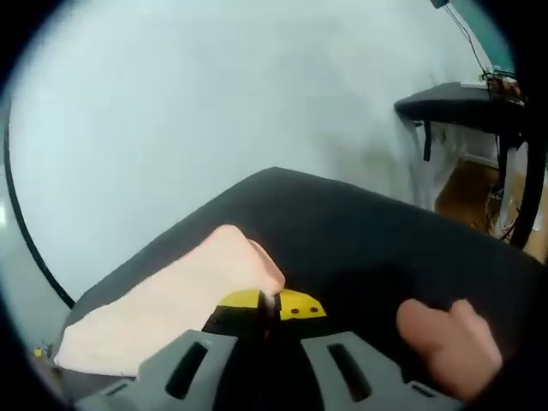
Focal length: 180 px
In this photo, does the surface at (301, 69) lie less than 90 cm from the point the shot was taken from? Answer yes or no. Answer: yes
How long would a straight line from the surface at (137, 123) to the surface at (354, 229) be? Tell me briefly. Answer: 56.8 cm or so.
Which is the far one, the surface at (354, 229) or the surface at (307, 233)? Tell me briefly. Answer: It would be the surface at (307, 233).
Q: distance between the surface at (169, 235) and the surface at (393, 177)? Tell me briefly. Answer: Just about 88.4 cm.
